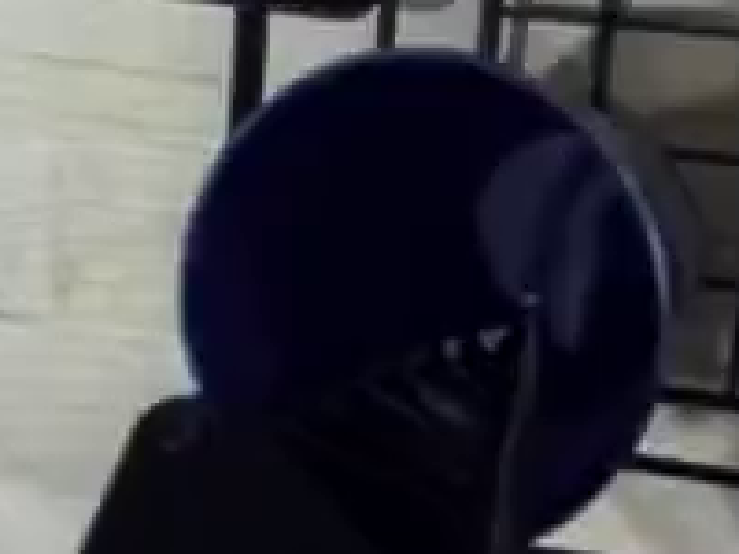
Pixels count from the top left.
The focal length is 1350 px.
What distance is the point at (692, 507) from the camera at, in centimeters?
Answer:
The camera is 31.2 cm from the point at (692, 507).
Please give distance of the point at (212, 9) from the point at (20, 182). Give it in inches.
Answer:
~2.7 in
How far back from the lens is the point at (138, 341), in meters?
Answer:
About 0.358 m.
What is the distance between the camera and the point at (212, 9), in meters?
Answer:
Its depth is about 0.340 m.
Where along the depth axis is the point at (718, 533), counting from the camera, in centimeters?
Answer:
That's 31.0 cm.
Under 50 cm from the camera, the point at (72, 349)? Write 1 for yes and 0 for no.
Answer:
1
